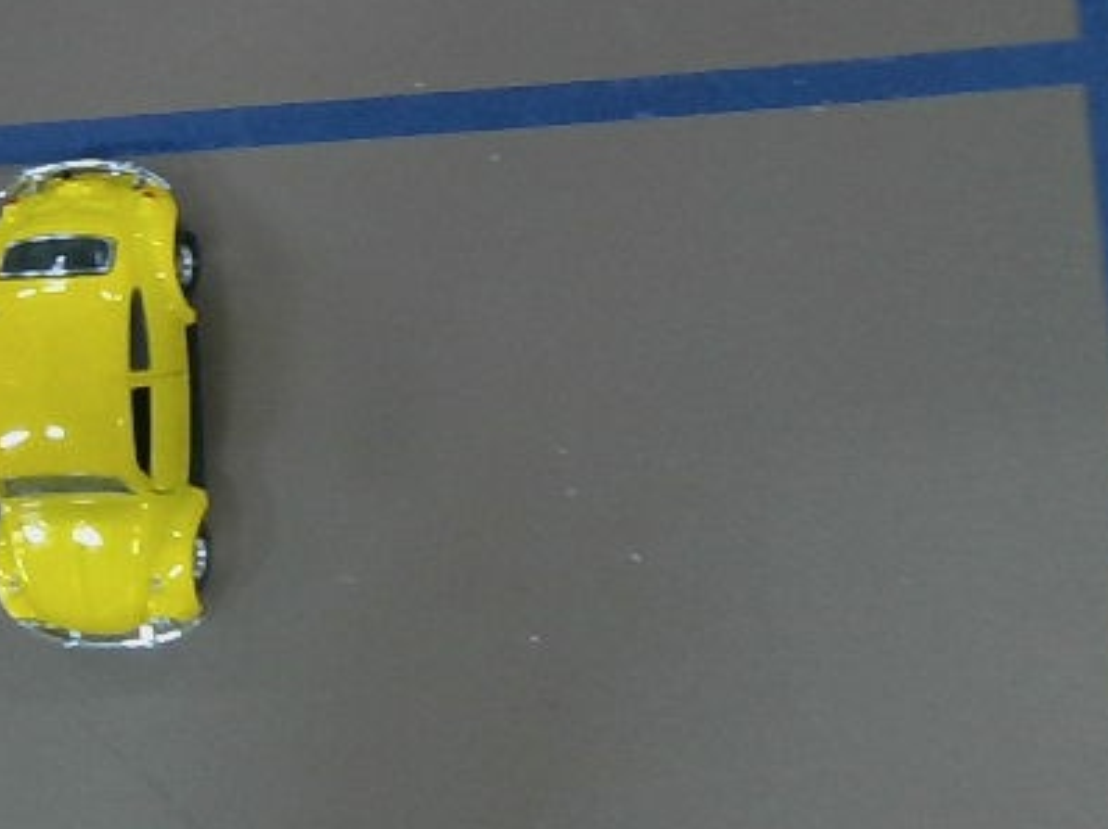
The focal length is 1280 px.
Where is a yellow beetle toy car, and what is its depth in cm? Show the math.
Pixel: (87, 396)
Edges: (78, 162), (100, 643)
Apparent span = √((100 - 78)² + (643 - 162)²) = 482 px
Real span ≈ 11.6 cm
Distance from the camera = focal length × real span / apparent span = 1280 × 11.6 / 482 = 30.8 cm
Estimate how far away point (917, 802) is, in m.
0.30
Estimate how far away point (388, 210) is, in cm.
31.6
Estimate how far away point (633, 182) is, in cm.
31.0
